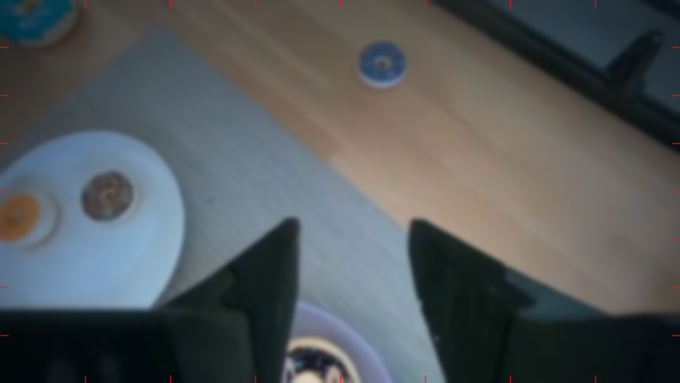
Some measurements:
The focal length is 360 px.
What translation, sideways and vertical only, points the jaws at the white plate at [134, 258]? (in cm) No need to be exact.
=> left 18, then down 12
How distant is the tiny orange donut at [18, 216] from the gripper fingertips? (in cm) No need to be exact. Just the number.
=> 35
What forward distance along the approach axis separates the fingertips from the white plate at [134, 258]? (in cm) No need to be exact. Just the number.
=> 18
